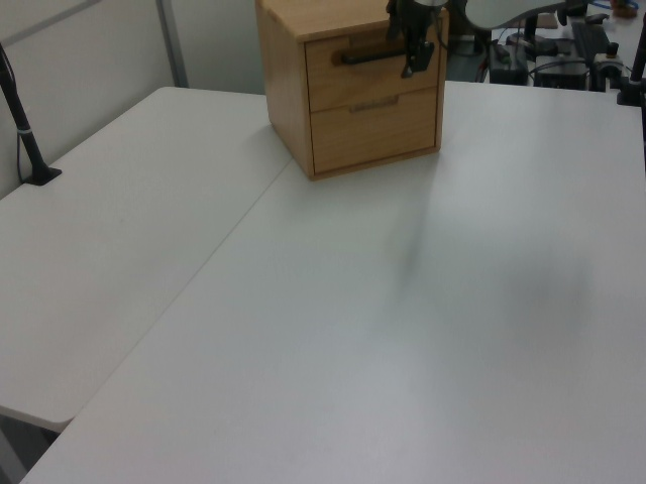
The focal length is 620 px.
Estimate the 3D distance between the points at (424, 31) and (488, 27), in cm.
18.4
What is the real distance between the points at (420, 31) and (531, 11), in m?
0.233
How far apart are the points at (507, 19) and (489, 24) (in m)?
0.026
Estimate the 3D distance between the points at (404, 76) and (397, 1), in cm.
13.2
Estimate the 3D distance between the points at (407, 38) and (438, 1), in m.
0.107
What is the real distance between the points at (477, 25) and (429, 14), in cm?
14.9
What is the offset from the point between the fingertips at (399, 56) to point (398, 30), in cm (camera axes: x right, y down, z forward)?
-0.2, -5.0, -0.2
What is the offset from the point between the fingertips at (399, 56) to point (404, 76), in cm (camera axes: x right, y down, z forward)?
0.7, 4.3, -2.4
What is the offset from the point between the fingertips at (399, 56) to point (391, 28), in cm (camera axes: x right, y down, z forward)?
-1.7, -4.9, -1.4
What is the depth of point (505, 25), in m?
0.904
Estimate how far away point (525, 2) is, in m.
0.862
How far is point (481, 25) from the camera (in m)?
0.905
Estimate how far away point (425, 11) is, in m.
1.025
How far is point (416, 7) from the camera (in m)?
1.023
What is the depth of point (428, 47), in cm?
106.7
